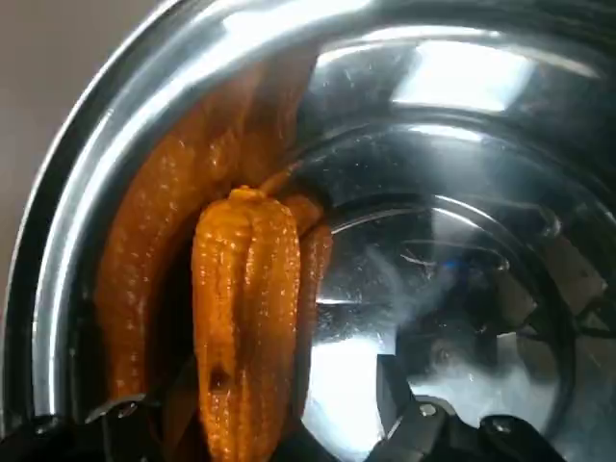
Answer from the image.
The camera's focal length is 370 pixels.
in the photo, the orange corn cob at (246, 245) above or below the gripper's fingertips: Above
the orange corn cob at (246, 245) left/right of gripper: Left
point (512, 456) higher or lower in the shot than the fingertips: Lower
